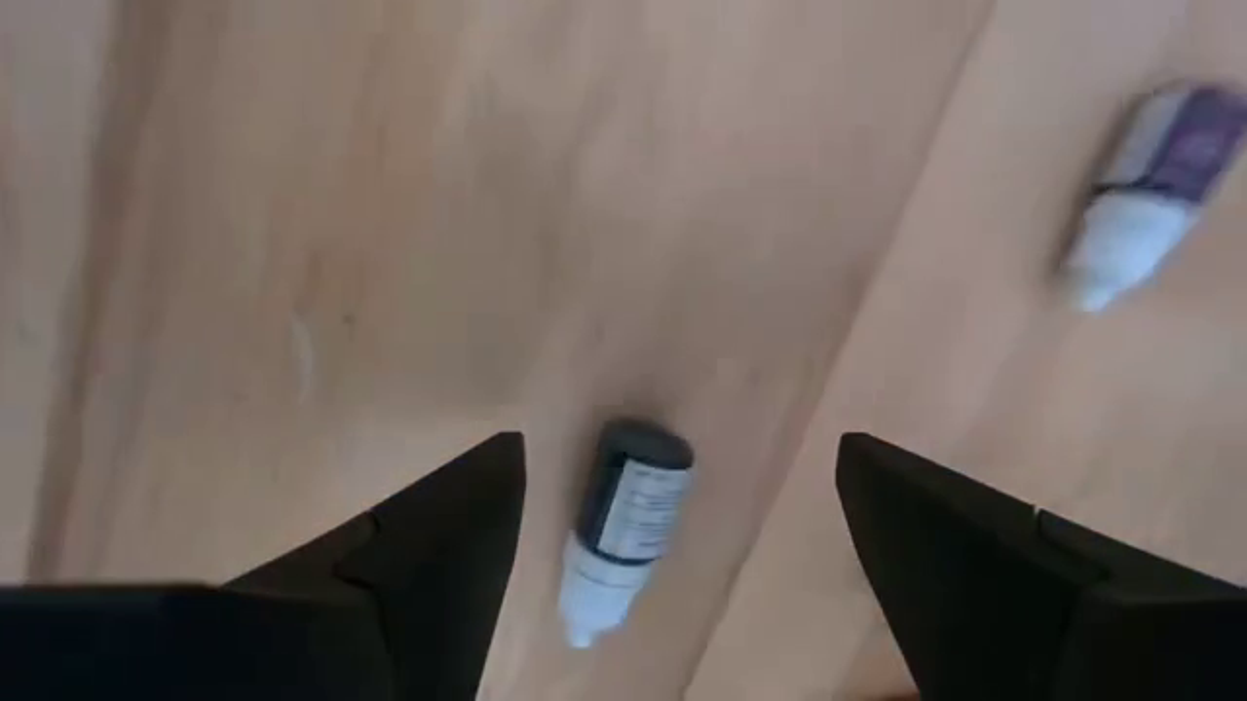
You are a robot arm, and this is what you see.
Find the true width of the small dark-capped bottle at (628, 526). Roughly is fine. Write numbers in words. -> Two centimetres
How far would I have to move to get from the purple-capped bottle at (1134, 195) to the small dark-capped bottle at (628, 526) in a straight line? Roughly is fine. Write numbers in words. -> Thirteen centimetres
